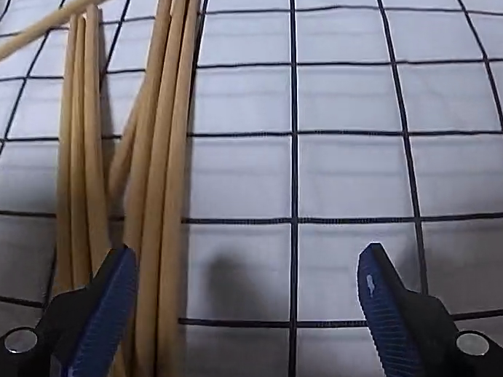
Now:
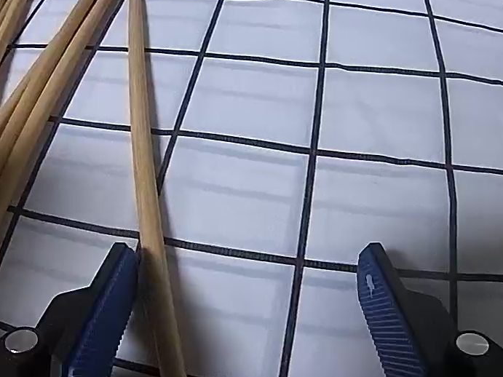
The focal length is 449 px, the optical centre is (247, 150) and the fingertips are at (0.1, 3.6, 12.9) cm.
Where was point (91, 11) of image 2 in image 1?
[176, 34]
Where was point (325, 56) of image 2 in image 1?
[394, 55]
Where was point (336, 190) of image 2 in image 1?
[427, 161]
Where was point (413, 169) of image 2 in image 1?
[481, 138]
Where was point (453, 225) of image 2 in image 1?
out of view
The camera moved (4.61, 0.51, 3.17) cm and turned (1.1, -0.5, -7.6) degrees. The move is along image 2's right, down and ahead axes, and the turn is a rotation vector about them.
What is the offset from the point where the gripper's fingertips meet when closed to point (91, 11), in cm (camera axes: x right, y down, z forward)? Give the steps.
Same point in image 1: (176, 34)
Lens distortion: too large to triangulate
Depth ~ 19.0 cm
Right of the camera ~ -7.1 cm
Down from the camera ~ -6.4 cm
Offset = (right, down, depth) - fingertips = (-7.1, -6.4, 19.0) - (0.1, 3.6, 12.9) = (-7.2, -10.0, 6.1) cm
Between the fingers? no
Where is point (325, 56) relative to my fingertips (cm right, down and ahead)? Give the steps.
Same point in image 1: (394, 55)
Lens distortion: too large to triangulate
Depth ~ 17.1 cm
Right of the camera = (x - centre x) * depth / focal length = (325 - 247) * 17.1 / 449 = 3.0 cm
Down from the camera = (y - centre y) * depth / focal length = (56 - 150) * 17.1 / 449 = -3.6 cm
Offset = (right, down, depth) - fingertips = (3.0, -3.6, 17.1) - (0.1, 3.6, 12.9) = (2.9, -7.2, 4.2) cm
Between the fingers? no
